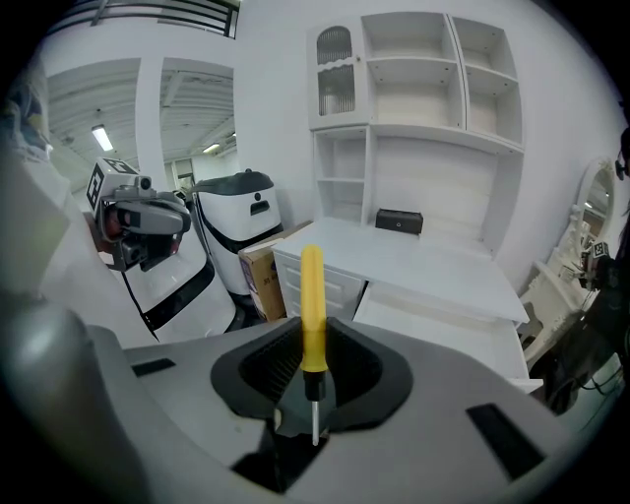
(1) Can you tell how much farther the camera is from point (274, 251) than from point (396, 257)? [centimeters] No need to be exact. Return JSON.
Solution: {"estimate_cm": 9}
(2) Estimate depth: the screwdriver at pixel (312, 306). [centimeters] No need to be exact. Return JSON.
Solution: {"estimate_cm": 10}
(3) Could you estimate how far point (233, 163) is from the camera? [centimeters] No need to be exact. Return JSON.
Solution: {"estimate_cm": 394}
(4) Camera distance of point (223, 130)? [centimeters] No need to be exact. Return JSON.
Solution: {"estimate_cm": 293}
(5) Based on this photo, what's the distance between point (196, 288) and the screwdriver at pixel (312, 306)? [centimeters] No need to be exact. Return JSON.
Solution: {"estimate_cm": 75}
